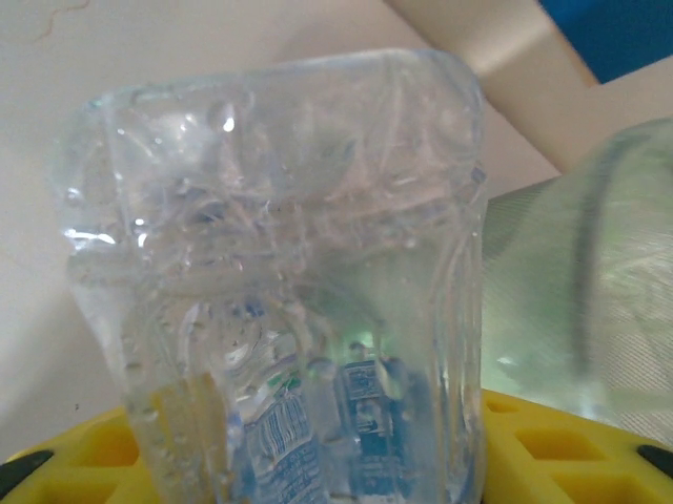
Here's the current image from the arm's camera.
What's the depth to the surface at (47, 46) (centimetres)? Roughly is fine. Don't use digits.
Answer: thirty-two centimetres
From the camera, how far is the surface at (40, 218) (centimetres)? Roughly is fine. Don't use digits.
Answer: thirty centimetres
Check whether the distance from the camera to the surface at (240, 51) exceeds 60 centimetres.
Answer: no
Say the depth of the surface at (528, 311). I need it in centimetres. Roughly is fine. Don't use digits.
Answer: eighteen centimetres
